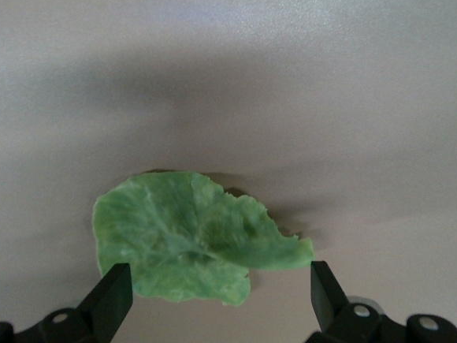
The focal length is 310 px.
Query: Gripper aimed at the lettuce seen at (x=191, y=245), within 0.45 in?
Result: No.
